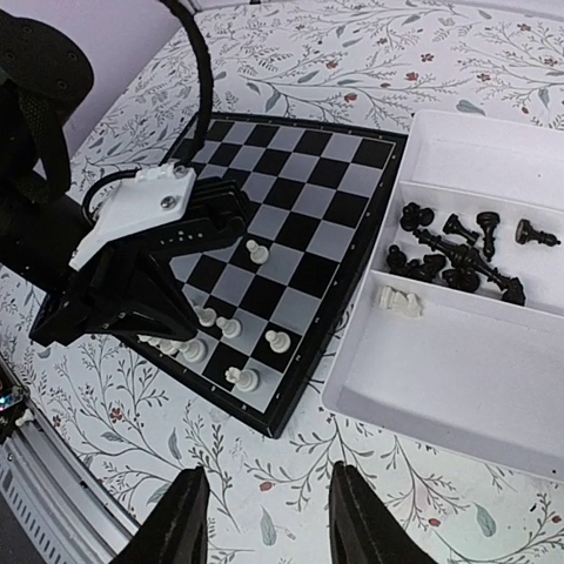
nearer to end effector the board at <315, 181> vs the white pawn at <244, 381> ... The white pawn.
gripper advance to level with the white two-compartment tray at <524, 388> ... 11.0cm.
lateral correction for the white two-compartment tray at <524, 388> ... 17.7cm right.
